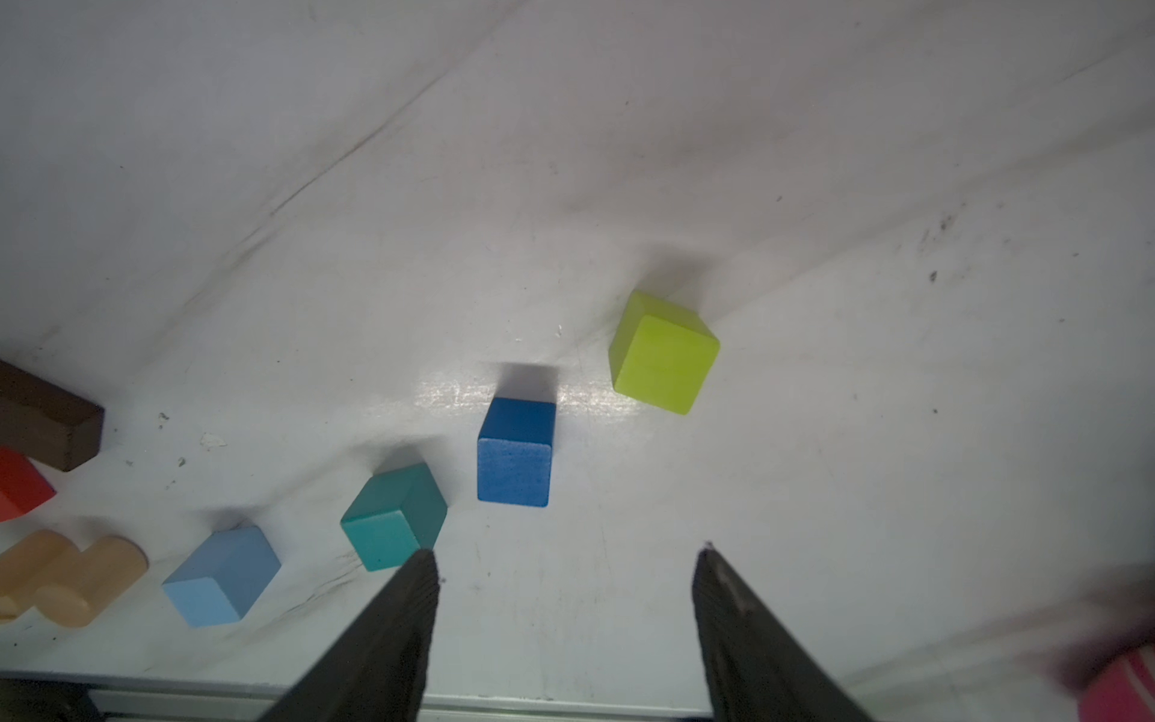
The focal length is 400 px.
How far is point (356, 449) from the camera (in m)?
0.199
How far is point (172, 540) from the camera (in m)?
0.227
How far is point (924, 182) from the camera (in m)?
0.146
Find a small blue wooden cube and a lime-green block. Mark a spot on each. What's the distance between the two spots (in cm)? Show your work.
Small blue wooden cube: pixel (214, 588), depth ≈ 19.6 cm
Lime-green block: pixel (663, 349), depth ≈ 14.2 cm
Difference in the image plane ≈ 23.2 cm
Depth difference = 19.6 − 14.2 = 5.4 cm
Distance = √(difference in the image plane² + depth difference²) = √(23.2² + 5.4²) = 23.8 cm
